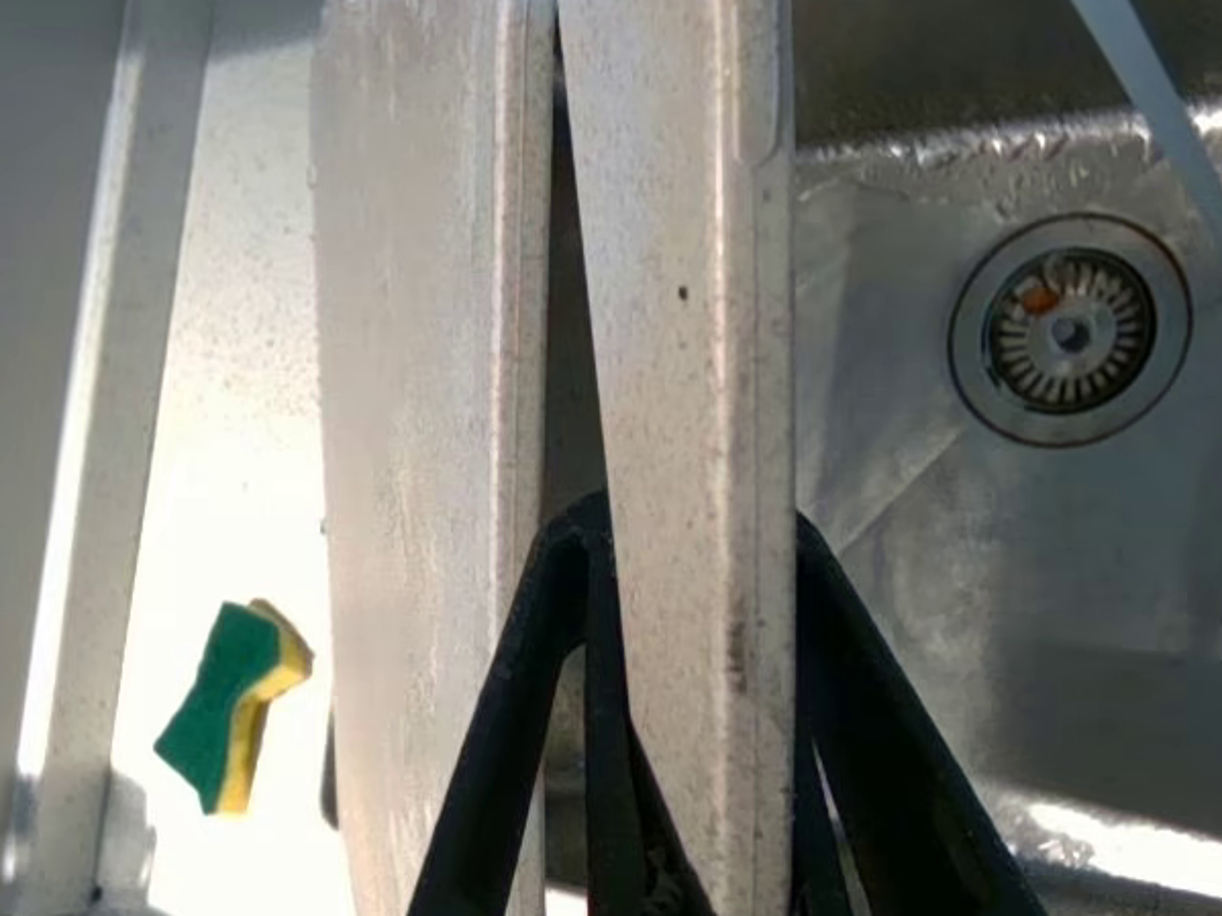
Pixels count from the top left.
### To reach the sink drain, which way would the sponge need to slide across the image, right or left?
Right

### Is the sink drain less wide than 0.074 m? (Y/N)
N

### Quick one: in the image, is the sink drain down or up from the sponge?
Up

